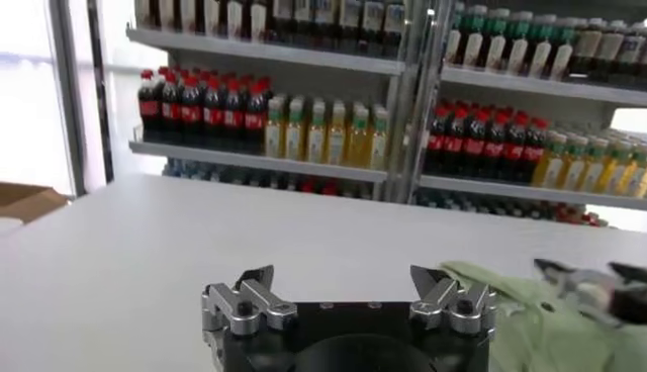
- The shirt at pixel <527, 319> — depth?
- Estimated at 15.6 inches.
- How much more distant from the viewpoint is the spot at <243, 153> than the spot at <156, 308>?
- Approximately 31.9 inches.
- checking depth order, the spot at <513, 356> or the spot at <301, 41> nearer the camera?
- Going with the spot at <513, 356>.
